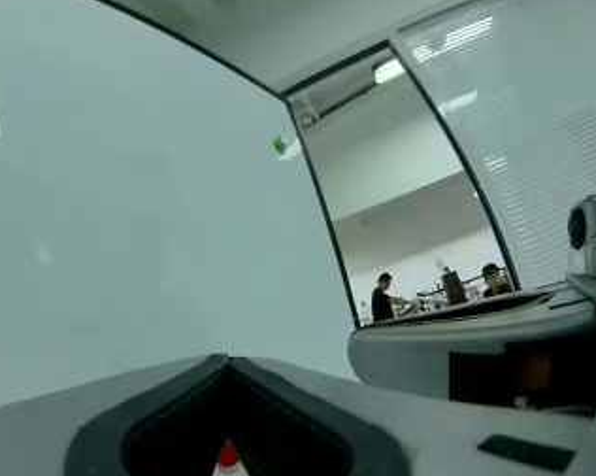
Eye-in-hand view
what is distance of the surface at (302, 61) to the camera Around 53.8 inches.
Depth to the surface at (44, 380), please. Around 4.9 inches.
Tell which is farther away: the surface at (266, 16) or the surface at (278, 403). The surface at (266, 16).
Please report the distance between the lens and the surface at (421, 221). Around 147.7 inches.
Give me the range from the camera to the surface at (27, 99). Around 6.1 inches.
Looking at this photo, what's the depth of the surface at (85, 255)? Around 6.8 inches.
